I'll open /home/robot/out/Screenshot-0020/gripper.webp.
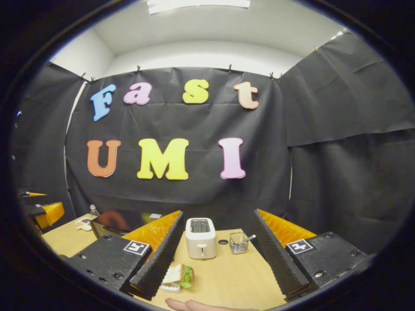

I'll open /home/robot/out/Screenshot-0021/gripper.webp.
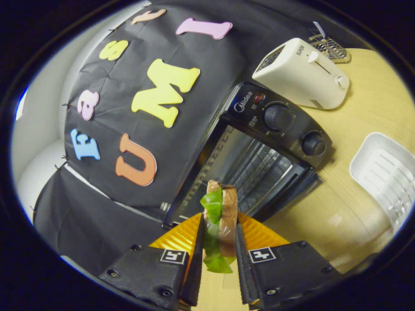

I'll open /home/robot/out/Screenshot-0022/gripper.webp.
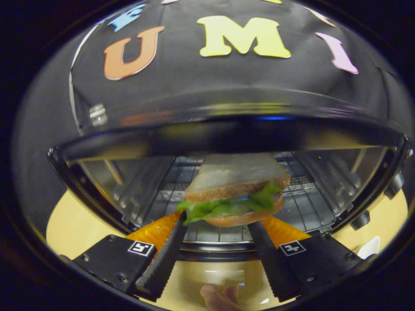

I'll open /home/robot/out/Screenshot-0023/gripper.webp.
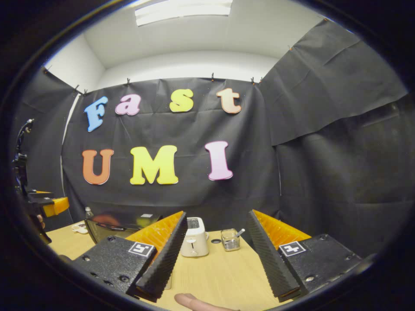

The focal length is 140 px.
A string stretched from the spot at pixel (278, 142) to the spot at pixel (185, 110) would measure seventy-eight centimetres.
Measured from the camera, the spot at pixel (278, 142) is ninety-four centimetres away.
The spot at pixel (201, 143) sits one hundred three centimetres from the camera.
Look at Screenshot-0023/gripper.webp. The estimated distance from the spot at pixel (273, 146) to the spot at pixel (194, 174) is sixty-six centimetres.
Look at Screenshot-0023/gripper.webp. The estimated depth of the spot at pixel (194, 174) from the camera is ninety-seven centimetres.
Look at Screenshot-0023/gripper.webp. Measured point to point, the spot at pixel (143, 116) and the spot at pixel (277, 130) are one hundred seven centimetres apart.
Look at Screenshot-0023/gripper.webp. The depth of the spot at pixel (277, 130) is ninety-four centimetres.
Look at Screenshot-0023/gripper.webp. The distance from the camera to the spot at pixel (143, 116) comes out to one hundred two centimetres.
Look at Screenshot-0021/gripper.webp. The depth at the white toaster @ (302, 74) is fifteen centimetres.
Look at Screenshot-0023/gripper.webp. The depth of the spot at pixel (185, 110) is one hundred seven centimetres.
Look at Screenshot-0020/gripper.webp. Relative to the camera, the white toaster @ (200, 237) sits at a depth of forty-five centimetres.
